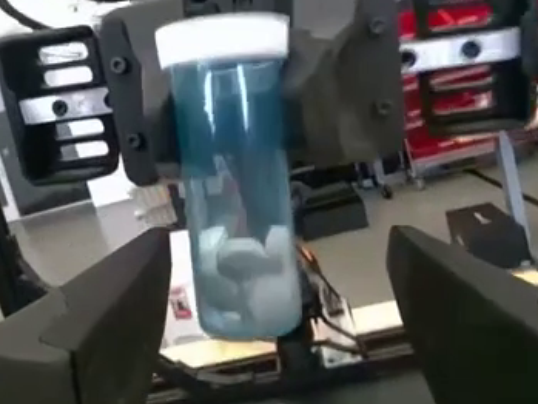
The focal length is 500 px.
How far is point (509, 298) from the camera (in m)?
0.07
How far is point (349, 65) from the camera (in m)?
0.15
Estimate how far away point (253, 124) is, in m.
0.11
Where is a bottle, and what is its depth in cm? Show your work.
Location: (222, 51)
Opposite edges: (221, 14), (236, 339)
Size in the image = √((236 - 221)² + (339 - 14)²) = 325 px
True size ≈ 7.0 cm
Distance from the camera = focal length × true size / size in the image = 500 × 7.0 / 325 = 10.8 cm
